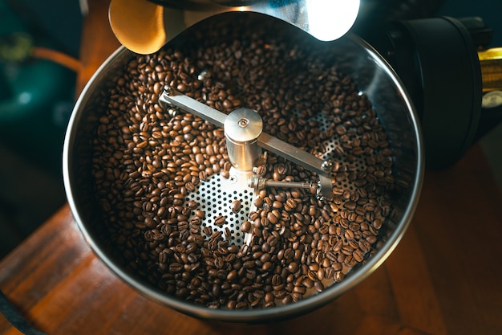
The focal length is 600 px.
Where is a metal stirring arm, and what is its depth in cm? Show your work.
Position in the image: (261, 138)
Edges: (163, 91), (330, 178)
Apparent span = √((330 - 163)² + (178 - 91)²) = 188 px
True span ≈ 16.8 cm
Distance from the camera = focal length × true span / apparent span = 600 × 16.8 / 188 = 53.6 cm
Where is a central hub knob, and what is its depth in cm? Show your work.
Position in the image: (243, 137)
Edges: (243, 108), (243, 170)
Apparent span = 170 - 108 = 62 px
True span ≈ 5.5 cm
Distance from the camera = focal length × true span / apparent span = 600 × 5.5 / 62 = 53.2 cm
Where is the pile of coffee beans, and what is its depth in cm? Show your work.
Position in the image: (198, 152)
Edges: (92, 145), (388, 193)
Apparent span = √((388 - 92)² + (193 - 145)²) = 300 px
True span ≈ 29.0 cm
Distance from the camera = focal length × true span / apparent span = 600 × 29.0 / 300 = 58.0 cm
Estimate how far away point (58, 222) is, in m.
0.608
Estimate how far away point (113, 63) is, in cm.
55.5
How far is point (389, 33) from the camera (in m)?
0.587
